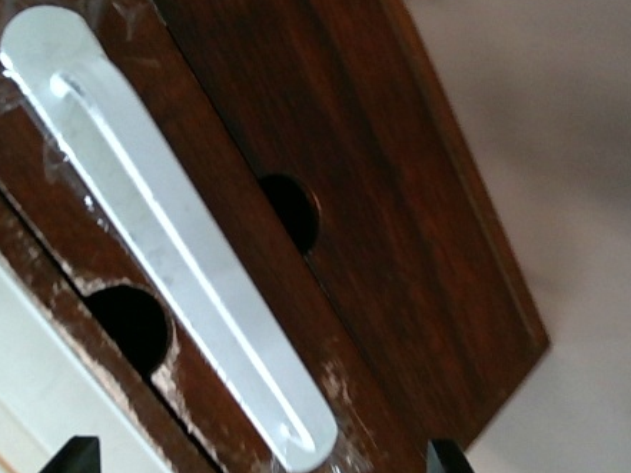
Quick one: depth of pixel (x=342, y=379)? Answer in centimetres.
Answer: about 26.8 cm
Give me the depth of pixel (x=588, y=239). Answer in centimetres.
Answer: about 28.7 cm
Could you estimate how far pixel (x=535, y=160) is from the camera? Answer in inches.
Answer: about 11.1 in
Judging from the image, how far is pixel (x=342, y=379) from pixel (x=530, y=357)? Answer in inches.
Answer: about 5.7 in
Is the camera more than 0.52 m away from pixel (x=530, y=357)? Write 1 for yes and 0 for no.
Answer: 0
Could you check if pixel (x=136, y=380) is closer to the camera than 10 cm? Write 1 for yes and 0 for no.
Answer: 0
